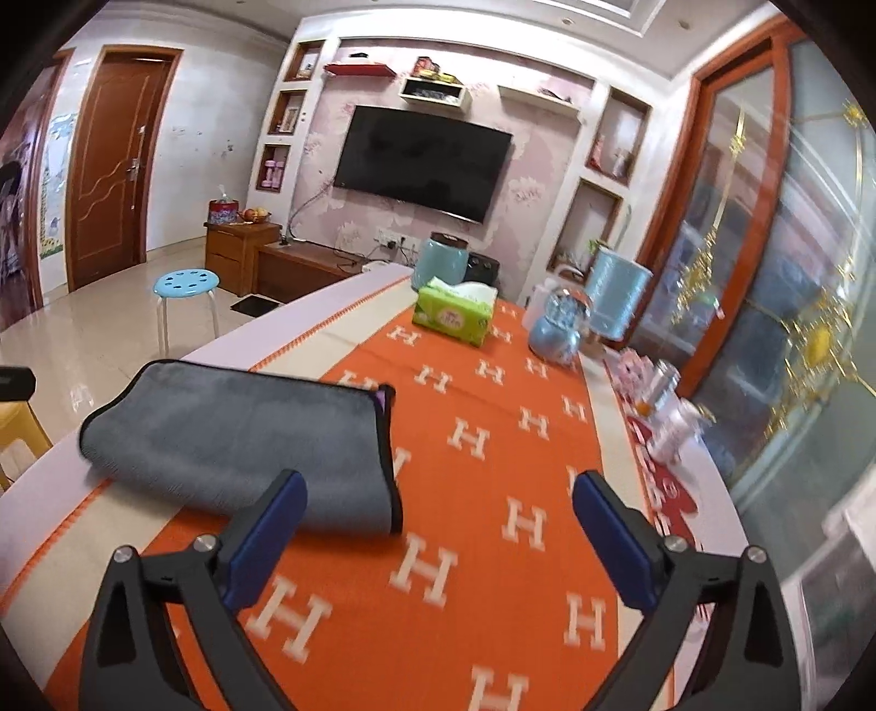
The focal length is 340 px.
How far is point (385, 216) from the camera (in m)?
2.13
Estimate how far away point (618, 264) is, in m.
0.64
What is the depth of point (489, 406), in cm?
45.3
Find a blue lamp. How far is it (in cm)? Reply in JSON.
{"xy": [616, 285], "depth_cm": 65.7}
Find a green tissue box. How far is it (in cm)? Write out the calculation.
Position in the image: (460, 312)
Edge pixels: (418, 294), (491, 318)
Apparent size = √((491 - 418)² + (318 - 294)²) = 77 px
Actual size ≈ 13.4 cm
Depth = focal length · actual size / apparent size = 340 · 13.4 / 77 = 59.2 cm
